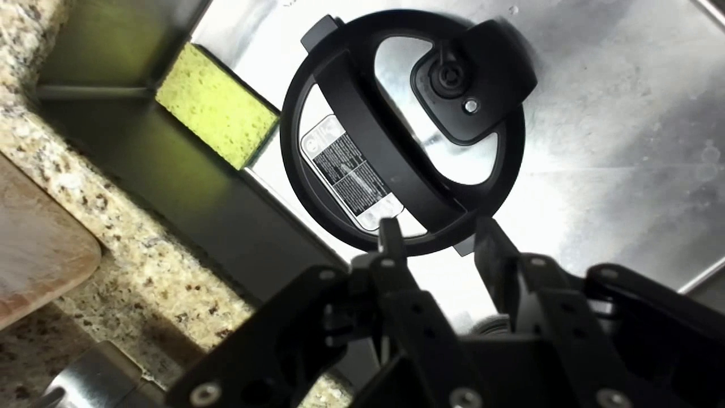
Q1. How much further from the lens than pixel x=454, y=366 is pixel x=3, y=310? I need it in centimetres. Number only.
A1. 15.1

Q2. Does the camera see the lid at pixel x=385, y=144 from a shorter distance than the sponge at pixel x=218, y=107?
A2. Yep.

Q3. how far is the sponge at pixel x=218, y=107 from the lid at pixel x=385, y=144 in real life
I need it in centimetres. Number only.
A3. 20.3

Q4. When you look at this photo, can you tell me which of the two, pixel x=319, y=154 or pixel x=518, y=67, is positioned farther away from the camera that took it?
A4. pixel x=319, y=154

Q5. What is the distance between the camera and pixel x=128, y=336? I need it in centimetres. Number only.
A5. 32.3

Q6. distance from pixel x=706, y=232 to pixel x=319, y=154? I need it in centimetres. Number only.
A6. 35.0

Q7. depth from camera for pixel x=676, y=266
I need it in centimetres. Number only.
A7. 38.0

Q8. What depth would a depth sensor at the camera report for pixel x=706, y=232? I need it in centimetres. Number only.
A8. 36.8

